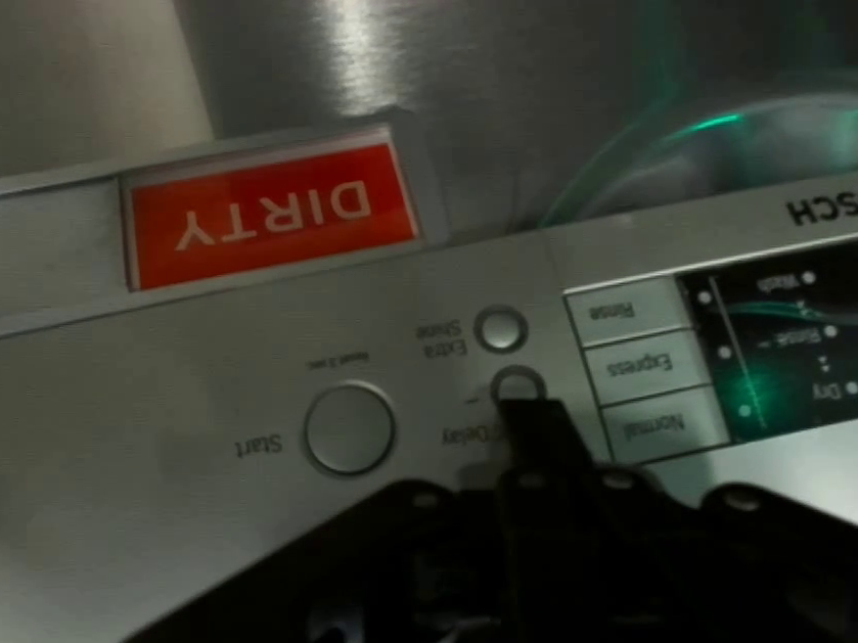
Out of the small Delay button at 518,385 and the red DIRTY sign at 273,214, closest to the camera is the small Delay button.
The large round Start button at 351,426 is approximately 2.2 cm in width.
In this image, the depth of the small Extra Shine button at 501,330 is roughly 18.5 cm.
